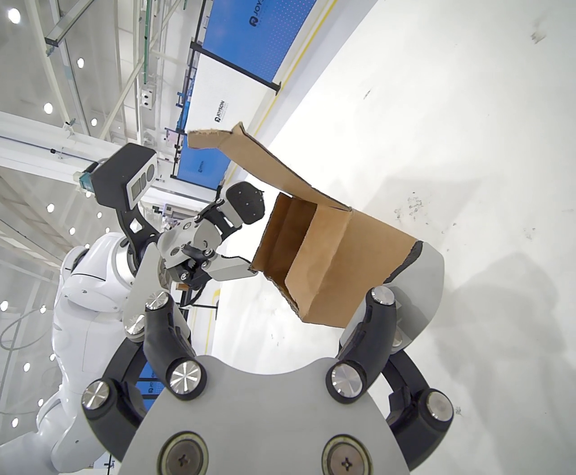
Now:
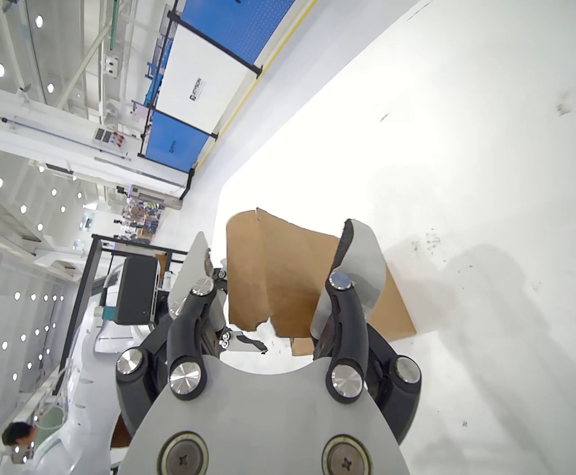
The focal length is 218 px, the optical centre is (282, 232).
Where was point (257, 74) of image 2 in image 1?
[276, 91]
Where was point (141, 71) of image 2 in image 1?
[172, 101]
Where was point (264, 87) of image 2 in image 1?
[283, 101]
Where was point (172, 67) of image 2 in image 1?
[197, 94]
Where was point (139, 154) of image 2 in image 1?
[172, 175]
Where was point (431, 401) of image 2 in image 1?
hidden
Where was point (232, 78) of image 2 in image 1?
[253, 98]
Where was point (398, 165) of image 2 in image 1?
[379, 136]
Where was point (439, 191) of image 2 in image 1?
[418, 152]
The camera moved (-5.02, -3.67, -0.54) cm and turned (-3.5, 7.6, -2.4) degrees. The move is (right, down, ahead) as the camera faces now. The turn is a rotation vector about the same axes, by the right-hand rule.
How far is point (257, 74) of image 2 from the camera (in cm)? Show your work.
In image 1: (276, 91)
Lens distortion: too large to triangulate
Depth ≈ 254.8 cm
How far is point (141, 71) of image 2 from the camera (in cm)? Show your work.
In image 1: (172, 101)
Lens distortion: too large to triangulate
Depth ≈ 393.4 cm
